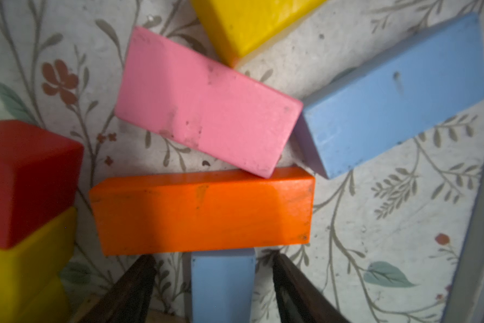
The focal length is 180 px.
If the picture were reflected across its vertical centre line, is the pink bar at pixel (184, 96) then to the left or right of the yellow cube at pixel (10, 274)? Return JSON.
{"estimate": "left"}
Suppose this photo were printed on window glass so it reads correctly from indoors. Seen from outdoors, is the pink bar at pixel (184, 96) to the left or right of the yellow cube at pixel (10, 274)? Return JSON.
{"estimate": "left"}
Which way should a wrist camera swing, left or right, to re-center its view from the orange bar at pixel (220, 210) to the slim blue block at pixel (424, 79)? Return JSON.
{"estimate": "right"}
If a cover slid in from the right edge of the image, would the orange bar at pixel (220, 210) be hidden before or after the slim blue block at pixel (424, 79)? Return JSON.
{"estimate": "after"}
